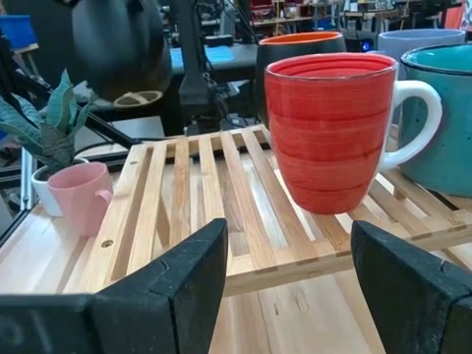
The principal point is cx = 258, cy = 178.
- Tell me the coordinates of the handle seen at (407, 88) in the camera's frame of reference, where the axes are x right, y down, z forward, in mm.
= 99, -63, 217
